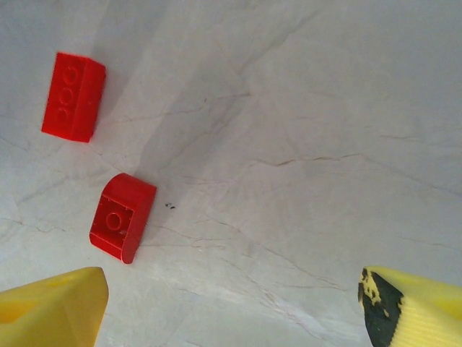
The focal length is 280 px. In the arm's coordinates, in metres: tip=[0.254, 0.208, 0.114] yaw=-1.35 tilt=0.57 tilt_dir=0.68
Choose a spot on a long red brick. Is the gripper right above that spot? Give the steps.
Long red brick: pixel (73, 96)
Spot straight below the gripper: (273, 232)
Error right in the image ≈ -0.146 m
Error up in the image ≈ 0.102 m
Image right, in the arm's axes = (cos(yaw), sin(yaw)) = (cos(-1.35), sin(-1.35)) = (0.219, -0.976)
Image up, in the arm's axes = (-sin(yaw), cos(yaw)) = (0.976, 0.219)
Move = error right × image right + error up × image up = -0.146 × (0.219, -0.976) + 0.102 × (0.976, 0.219) = (0.068, 0.165) m
New position = tip + move = (0.254, 0.208) + (0.068, 0.165) = (0.322, 0.373) m
Length of the move = √(0.068² + 0.165²) = 0.178 m
Lined up (within 0.02 m)? 0.178 ≥ 0.02, so no
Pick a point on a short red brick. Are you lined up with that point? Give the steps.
Short red brick: pixel (123, 217)
Spot straight below the gripper: (273, 232)
Error right in the image ≈ -0.103 m
Error up in the image ≈ 0.010 m
Image right, in the arm's axes = (cos(yaw), sin(yaw)) = (cos(-1.35), sin(-1.35)) = (0.219, -0.976)
Image up, in the arm's axes = (-sin(yaw), cos(yaw)) = (0.976, 0.219)
Move = error right × image right + error up × image up = -0.103 × (0.219, -0.976) + 0.010 × (0.976, 0.219) = (-0.013, 0.103) m
New position = tip + move = (0.254, 0.208) + (-0.013, 0.103) = (0.241, 0.311) m
Length of the move = √((-0.013)² + 0.103²) = 0.104 m
Lined up (within 0.02 m)? 0.104 ≥ 0.02, so no
